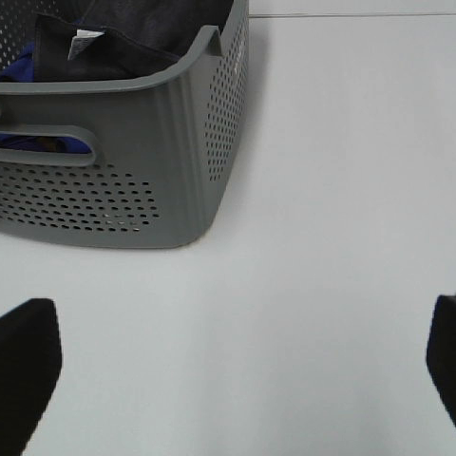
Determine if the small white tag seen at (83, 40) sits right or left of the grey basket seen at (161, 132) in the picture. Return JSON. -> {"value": "left"}
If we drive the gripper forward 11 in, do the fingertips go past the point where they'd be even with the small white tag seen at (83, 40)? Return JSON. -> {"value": false}
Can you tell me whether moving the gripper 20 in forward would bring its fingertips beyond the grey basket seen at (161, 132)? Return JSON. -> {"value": true}
